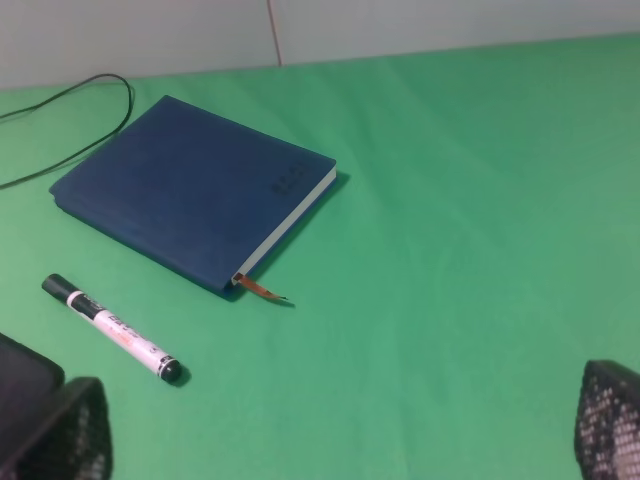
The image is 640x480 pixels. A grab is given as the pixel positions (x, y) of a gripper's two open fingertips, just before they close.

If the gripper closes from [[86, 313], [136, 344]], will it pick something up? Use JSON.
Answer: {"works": false, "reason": "too_narrow"}

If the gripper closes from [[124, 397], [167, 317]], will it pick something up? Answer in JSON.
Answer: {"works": true}

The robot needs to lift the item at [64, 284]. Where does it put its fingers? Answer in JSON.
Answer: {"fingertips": [[90, 345], [129, 310]]}

